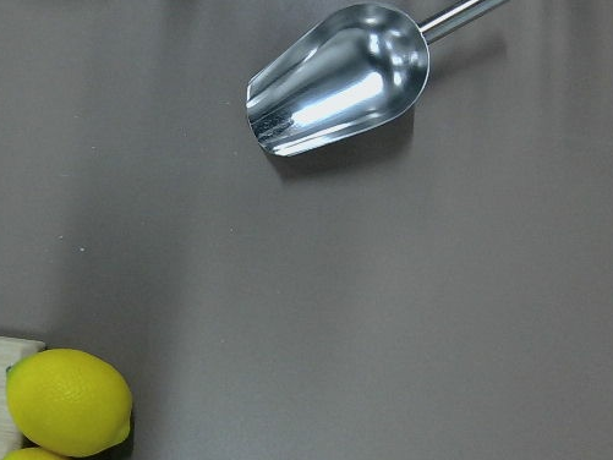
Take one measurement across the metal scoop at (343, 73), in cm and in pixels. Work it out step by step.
Actual span ≈ 21.3 cm
Edges: (249, 116), (498, 5)
Span in the image = √((498 - 249)² + (116 - 5)²) = 273 px
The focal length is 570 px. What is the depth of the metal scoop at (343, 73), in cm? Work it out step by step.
Distance = focal length × actual span / span in the image = 570 × 21.3 / 273 = 44.5 cm
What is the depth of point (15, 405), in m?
0.378
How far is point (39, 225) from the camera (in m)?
0.449
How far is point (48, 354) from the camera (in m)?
0.392
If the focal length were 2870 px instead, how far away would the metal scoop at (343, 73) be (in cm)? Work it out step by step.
Distance = focal length × actual span / span in the image = 2870 × 21.3 / 273 = 223.9 cm
